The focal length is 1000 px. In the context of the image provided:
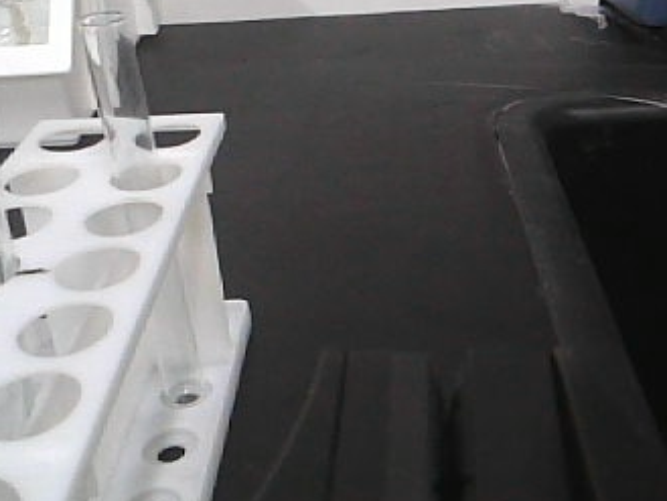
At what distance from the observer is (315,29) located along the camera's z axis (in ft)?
2.432

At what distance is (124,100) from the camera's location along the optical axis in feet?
1.085

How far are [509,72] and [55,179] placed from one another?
0.370m

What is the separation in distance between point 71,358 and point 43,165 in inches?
4.55

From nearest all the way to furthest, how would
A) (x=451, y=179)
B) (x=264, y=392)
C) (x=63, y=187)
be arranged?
(x=63, y=187) → (x=264, y=392) → (x=451, y=179)

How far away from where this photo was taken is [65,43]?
55.4 centimetres

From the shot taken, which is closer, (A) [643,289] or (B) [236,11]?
(A) [643,289]

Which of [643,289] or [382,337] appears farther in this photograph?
[643,289]

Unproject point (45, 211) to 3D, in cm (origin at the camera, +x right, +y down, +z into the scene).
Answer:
(-8.9, -1.3, 32.8)

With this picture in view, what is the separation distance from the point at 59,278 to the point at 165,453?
0.302 ft

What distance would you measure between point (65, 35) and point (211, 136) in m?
0.227

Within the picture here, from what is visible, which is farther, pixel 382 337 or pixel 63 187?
pixel 382 337

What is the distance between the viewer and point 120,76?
12.85 inches

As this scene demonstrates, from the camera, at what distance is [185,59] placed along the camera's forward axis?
70.7cm

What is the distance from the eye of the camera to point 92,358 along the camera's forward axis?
0.852ft

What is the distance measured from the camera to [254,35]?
743 millimetres

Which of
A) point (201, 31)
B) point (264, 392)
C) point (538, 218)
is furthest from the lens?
point (201, 31)

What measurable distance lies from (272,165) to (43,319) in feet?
0.953

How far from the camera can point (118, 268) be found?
29.7cm

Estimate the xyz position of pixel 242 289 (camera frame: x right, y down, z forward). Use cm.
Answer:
(-4.0, 1.7, 45.8)

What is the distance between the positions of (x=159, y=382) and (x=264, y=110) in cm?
28.1

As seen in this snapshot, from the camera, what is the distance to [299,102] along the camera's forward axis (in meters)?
0.630

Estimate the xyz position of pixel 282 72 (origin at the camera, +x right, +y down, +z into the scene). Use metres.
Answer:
(-0.034, -0.120, 0.675)
